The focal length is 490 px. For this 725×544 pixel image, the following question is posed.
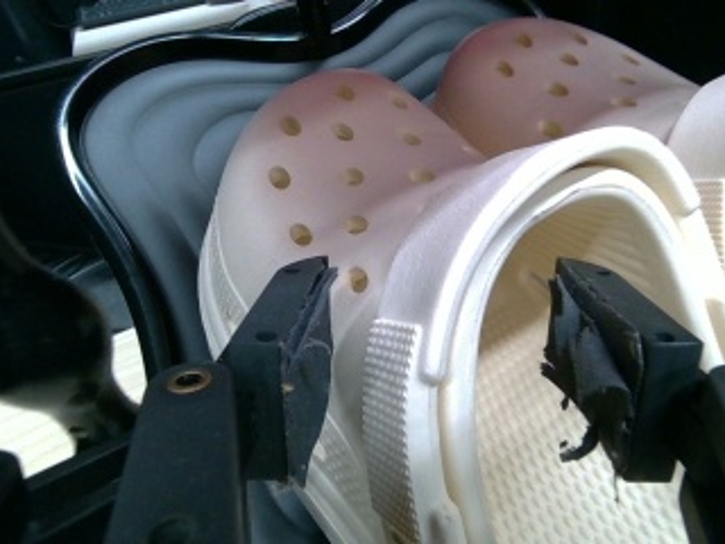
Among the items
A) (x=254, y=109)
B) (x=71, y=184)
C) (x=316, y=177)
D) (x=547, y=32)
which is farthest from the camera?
(x=254, y=109)

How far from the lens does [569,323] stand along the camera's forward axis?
0.088 metres

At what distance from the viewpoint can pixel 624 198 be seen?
0.293ft

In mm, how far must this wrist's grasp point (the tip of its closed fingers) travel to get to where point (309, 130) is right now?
89

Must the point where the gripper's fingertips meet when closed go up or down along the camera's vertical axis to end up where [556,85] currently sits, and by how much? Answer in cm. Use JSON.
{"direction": "up", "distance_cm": 7.6}

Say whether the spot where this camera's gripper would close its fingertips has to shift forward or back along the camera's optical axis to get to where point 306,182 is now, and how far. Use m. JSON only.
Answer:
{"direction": "forward", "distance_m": 0.049}

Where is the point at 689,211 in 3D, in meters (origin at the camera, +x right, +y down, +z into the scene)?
(0.064, -0.012, 0.091)

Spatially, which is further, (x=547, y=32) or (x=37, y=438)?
(x=37, y=438)

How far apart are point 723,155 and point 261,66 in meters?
0.227

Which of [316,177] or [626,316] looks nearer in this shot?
[626,316]

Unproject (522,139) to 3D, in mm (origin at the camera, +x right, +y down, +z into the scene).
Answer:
(56, -47, 169)

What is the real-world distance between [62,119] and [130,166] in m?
0.037

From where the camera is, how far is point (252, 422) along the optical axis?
7.6cm

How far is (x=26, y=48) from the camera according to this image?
1.222 m

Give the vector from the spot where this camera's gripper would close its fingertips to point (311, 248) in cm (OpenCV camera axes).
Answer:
(-3.3, -1.4, 3.2)

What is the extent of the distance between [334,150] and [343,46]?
0.139 metres

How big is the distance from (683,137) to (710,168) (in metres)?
0.025

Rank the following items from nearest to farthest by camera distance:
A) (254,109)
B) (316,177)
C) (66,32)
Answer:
(316,177) < (254,109) < (66,32)

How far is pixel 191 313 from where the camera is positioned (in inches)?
7.89

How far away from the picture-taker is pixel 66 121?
23.6 centimetres

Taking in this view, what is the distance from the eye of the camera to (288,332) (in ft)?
0.247

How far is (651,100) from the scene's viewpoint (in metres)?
0.156

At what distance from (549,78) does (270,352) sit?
15.7cm

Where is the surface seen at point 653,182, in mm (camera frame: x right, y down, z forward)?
(56, -17, 90)

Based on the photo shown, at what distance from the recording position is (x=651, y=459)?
0.071 meters

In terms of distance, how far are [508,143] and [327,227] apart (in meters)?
0.074

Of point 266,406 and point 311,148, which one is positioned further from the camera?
point 311,148
